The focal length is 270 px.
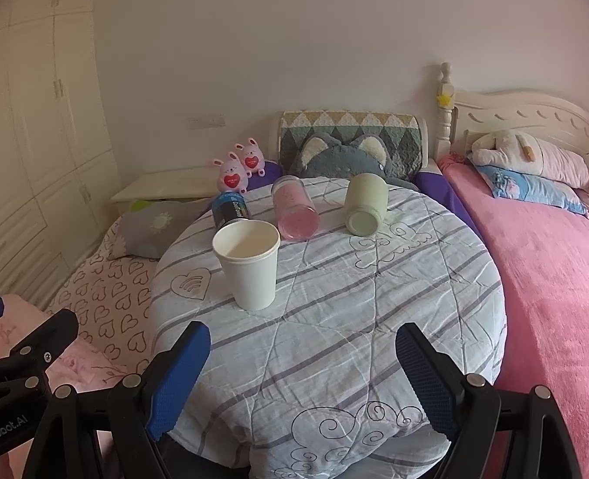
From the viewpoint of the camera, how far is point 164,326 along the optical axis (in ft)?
1.026

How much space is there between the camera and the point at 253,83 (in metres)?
1.317

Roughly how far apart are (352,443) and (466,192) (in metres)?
1.038

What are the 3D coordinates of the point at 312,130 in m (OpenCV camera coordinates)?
(0.082, -0.521, 1.210)

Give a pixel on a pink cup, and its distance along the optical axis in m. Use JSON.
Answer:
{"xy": [294, 211], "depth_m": 0.420}

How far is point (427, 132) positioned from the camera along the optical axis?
48.15 inches

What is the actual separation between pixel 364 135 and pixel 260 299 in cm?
102.2

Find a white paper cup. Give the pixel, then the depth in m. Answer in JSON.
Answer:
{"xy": [250, 266], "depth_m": 0.277}

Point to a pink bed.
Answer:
[568, 283]

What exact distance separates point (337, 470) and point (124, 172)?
92.80 inches

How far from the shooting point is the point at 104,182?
1.738 m

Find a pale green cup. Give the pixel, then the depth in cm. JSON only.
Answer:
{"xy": [365, 209], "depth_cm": 41.6}

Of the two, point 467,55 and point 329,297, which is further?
point 467,55

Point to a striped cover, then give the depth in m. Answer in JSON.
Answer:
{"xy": [372, 305], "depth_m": 0.318}

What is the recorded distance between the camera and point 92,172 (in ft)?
5.234

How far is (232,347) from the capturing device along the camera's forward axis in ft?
0.918

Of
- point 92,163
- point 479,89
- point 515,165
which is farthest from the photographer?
point 92,163

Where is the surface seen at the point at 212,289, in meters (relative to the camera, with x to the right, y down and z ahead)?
(-0.116, 0.069, 0.364)

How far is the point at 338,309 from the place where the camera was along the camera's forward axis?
1.041 ft

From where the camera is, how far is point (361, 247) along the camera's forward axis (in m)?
0.422

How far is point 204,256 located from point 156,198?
1.213 meters

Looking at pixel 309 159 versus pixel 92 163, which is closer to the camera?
pixel 309 159
